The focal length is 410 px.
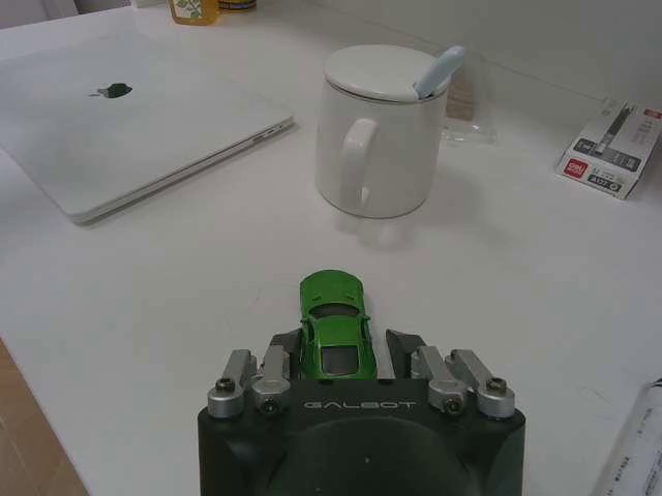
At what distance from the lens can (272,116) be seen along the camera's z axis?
1.248ft

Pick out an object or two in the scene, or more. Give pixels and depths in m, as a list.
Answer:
- white table [155, 310]: 0.239 m
- flat white-red box [615, 151]: 0.343 m
- tiny green toy car [332, 299]: 0.224 m

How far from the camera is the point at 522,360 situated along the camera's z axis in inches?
8.91

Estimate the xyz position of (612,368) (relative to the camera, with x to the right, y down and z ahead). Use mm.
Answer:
(160, 66, 225)

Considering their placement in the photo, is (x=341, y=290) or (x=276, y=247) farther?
(x=276, y=247)

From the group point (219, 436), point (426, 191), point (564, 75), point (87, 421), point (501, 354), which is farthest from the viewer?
point (564, 75)

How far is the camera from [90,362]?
0.214 meters

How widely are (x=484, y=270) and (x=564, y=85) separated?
0.342m

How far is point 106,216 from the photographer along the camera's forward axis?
29.2 centimetres

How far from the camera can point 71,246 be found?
0.271 metres

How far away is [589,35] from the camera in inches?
17.22

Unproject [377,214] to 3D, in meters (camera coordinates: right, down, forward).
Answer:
(0.037, -0.027, 0.298)

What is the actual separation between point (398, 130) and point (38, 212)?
10.30 inches

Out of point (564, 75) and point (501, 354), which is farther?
point (564, 75)

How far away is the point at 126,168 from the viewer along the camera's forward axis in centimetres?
31.8

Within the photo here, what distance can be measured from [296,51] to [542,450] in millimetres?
509

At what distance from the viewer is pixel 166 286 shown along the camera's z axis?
9.90 inches

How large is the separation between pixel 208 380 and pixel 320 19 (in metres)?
0.589
